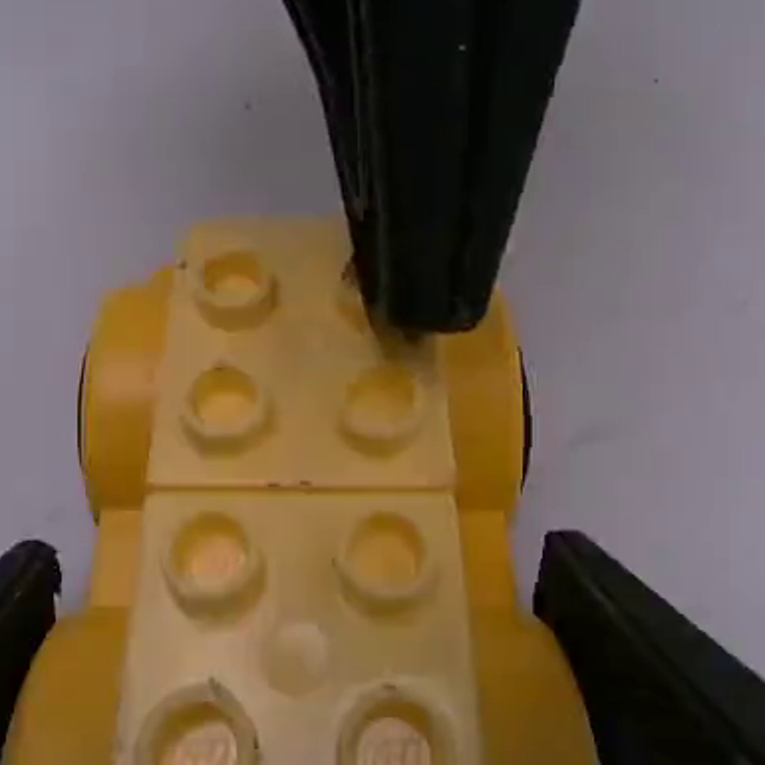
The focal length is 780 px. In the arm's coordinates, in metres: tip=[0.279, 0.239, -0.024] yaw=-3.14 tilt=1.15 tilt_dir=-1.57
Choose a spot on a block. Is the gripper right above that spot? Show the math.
Block: at (297, 630)
Where the gripper would land: (308, 583)
Offset right in the picture ~ -0.001 m
Offset up in the picture ~ -0.012 m
Picture right, in the arm's axes = (cos(yaw), sin(yaw)) = (cos(-3.14), sin(-3.14)) = (-1.000, -0.002)
Picture up, in the arm's axes = (-sin(yaw), cos(yaw)) = (0.002, -1.000)
Move = offset right * picture right + offset up * picture up = -0.001 * (-1.000, -0.002) + (-0.012) * (0.002, -1.000) = (0.001, 0.012) m
New position = tip + move = (0.279, 0.239) + (0.001, 0.012) = (0.280, 0.251) m
Length of the move = sqrt(0.001**2 + 0.012**2) = 0.012 m
Lined up (within 0.02 m)? 0.012 < 0.02, so yes
